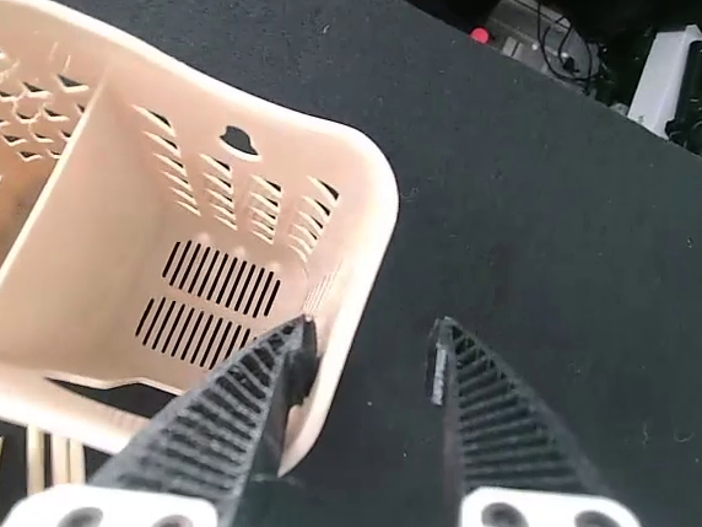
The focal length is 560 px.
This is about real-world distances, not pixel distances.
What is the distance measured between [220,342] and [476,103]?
17.8cm

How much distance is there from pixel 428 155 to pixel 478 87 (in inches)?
1.90

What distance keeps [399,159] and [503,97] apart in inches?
2.70

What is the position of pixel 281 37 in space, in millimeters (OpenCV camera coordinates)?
(-36, -116, 284)

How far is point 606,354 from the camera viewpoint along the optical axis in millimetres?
278

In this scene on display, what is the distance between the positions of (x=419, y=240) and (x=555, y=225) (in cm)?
7.3

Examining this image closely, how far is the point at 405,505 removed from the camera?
25.5 cm

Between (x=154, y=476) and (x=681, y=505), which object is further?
(x=681, y=505)

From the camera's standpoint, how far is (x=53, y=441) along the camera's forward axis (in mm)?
239

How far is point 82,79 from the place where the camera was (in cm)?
16.7

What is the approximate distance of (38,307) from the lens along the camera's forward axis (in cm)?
18.2

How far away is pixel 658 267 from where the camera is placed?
29.0 centimetres

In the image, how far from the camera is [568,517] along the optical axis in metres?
0.076

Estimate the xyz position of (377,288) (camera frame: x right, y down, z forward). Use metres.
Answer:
(0.013, 0.012, 0.269)

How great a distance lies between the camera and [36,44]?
16.0 centimetres

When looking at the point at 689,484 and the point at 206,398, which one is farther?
the point at 689,484

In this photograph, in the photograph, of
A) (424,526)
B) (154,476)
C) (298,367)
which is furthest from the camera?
(424,526)

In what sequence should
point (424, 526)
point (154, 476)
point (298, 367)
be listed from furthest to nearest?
point (424, 526) → point (298, 367) → point (154, 476)

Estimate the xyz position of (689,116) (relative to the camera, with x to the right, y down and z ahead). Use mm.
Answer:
(384, -167, 626)

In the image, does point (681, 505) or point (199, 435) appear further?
point (681, 505)

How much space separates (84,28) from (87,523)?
0.126 m

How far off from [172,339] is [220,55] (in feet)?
0.469

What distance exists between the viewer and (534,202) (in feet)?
0.939
